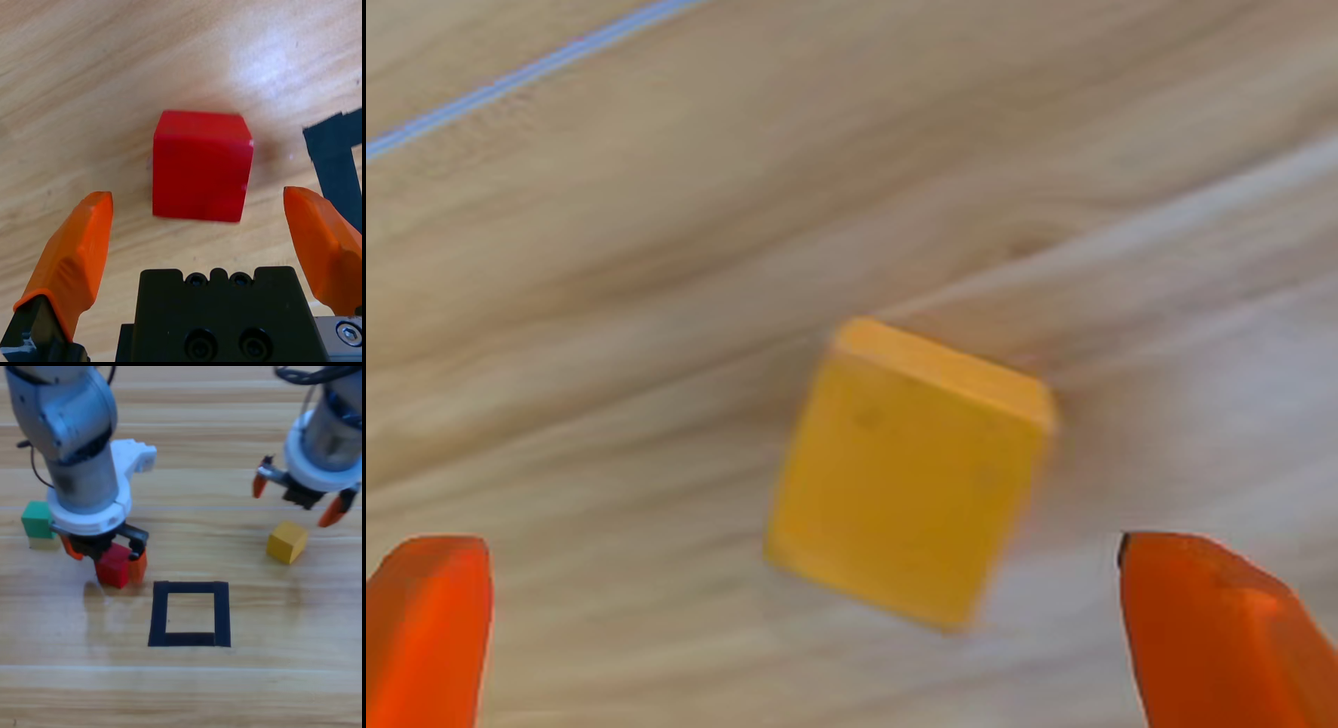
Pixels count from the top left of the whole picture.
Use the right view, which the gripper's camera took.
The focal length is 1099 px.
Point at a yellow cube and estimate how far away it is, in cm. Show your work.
Pixel: (912, 472)
Opposite edges: (795, 430), (1018, 515)
Size in the image = √((1018 - 795)² + (515 - 430)²) = 239 px
Real size ≈ 3.8 cm
Depth = focal length · real size / size in the image = 1099 · 3.8 / 239 = 17.5 cm
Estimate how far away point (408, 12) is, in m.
0.214
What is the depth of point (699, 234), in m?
0.214
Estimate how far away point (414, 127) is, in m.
0.220
